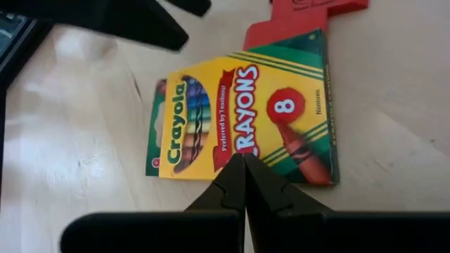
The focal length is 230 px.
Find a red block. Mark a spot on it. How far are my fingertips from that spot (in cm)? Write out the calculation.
Where the fingertips would meet: pixel (246, 163), depth ≈ 10.9 cm
Red block: pixel (268, 31), depth ≈ 12.1 cm
Forward = object depth - fingertip depth = 12.1 - 10.9 = 1.2 cm
Right of the fingertips ≈ 1.3 cm
Down from the fingertips ≈ -6.8 cm
Total distance = √(forward² + right² + down²) = √(1.2² + 1.3² + (-6.8)²) = 7.0 cm
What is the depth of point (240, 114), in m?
0.110
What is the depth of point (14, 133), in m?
0.286
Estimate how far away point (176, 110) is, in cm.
13.2
